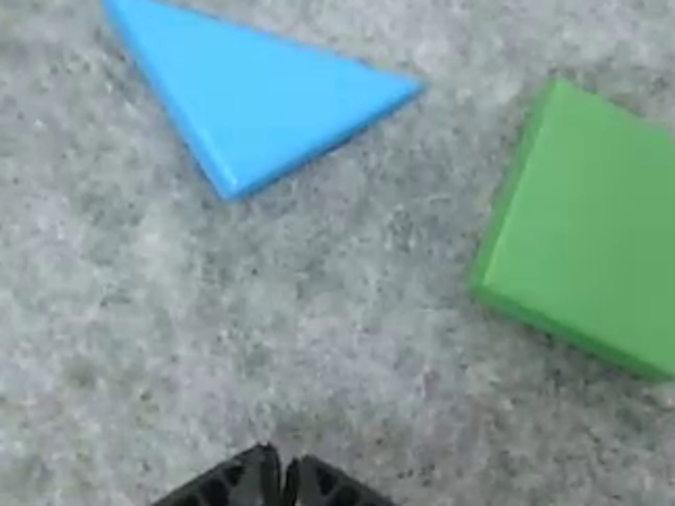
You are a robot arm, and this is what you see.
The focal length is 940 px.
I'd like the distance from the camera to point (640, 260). 14.3 centimeters.
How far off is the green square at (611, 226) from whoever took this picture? 14.3 centimeters.
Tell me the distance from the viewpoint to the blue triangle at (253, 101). 13.8 centimeters.
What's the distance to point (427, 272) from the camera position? 14.6 centimeters.
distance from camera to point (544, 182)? 14.2 centimeters.
